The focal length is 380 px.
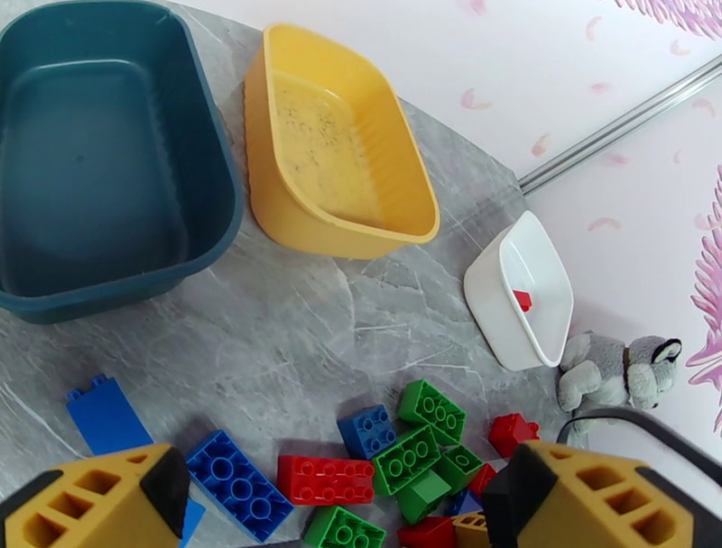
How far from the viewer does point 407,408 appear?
28.8 cm

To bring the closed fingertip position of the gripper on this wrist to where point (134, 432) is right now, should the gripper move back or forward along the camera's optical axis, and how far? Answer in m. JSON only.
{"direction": "forward", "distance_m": 0.057}

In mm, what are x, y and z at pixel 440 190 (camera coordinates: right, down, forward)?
(121, -122, 488)

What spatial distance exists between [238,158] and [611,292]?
0.71 m

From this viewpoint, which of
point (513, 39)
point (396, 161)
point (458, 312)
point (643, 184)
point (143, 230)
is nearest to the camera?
point (143, 230)

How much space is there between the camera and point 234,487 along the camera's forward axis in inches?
7.12

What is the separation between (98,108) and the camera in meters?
0.22

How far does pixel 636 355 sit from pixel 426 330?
373 mm

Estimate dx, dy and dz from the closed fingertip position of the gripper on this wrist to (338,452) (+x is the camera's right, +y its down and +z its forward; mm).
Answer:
(-11, 72, 160)

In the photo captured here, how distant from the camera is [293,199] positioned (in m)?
0.23

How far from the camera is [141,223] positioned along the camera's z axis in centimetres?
21.6

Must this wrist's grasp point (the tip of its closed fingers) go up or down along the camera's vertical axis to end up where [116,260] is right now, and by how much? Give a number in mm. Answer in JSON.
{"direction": "up", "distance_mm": 62}

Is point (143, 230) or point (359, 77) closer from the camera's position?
point (143, 230)

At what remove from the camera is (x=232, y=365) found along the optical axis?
22.7cm

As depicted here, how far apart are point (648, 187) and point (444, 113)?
456mm

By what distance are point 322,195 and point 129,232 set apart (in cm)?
17.5

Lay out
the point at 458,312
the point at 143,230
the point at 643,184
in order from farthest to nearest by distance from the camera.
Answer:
the point at 643,184 → the point at 458,312 → the point at 143,230

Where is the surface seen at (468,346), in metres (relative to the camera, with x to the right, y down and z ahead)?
(0.128, 0.069, 0.394)

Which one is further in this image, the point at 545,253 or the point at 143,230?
the point at 545,253

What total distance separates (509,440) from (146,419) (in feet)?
1.10

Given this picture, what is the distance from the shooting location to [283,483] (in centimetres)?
20.5

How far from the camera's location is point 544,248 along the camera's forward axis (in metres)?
0.54

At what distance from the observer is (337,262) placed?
1.047ft

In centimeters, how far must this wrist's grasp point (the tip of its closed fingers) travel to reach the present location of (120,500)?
6.0

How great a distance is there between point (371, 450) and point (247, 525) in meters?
0.10

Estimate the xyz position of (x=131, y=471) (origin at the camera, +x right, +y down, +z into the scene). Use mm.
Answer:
(-52, 45, 69)

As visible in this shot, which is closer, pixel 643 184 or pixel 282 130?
pixel 282 130
